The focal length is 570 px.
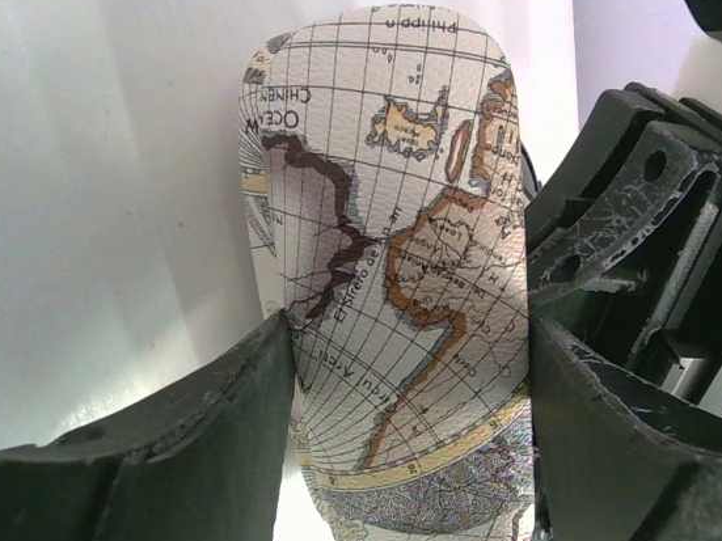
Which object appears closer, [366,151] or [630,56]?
[366,151]

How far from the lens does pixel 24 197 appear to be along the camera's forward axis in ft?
0.41

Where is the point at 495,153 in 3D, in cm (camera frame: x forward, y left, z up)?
(12.0, -2.9, 2.5)

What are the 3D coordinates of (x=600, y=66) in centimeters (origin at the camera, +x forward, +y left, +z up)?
(64.5, -28.7, 24.5)

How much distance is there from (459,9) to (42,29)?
25.8 cm

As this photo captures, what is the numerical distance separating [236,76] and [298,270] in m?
0.08

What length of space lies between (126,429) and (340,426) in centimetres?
6.9

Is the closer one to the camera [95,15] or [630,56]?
[95,15]

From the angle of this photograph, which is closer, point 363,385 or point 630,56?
point 363,385

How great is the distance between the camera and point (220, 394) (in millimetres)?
95

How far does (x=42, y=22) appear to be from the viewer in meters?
0.13

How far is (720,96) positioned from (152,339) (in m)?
0.16

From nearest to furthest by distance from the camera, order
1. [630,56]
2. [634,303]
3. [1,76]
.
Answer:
[1,76] < [634,303] < [630,56]

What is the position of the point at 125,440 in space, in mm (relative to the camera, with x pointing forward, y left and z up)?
(74, 29, -21)

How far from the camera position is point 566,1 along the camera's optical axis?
0.60 meters

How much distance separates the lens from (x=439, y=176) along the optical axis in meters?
0.12

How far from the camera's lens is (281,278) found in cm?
13.4

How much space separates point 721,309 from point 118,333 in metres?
0.15

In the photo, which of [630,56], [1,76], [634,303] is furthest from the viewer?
[630,56]

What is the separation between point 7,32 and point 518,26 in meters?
0.40

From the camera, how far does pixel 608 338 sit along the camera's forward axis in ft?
0.50

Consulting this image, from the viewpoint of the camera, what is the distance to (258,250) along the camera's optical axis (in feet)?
0.47

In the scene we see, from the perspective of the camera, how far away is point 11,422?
0.12 meters
